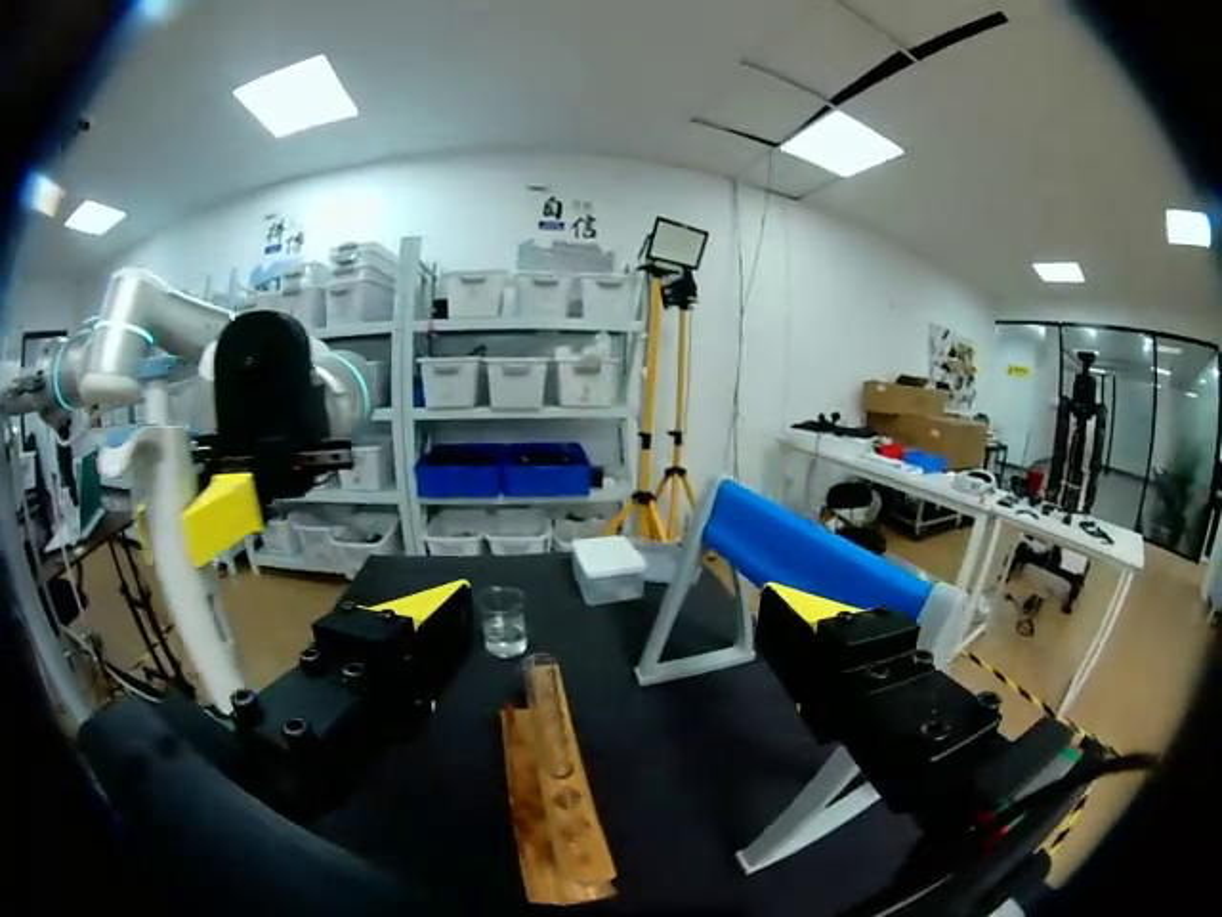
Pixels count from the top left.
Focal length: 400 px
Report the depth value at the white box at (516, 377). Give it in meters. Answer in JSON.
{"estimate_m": 1.73}
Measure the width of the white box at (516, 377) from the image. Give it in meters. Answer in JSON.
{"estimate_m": 0.25}
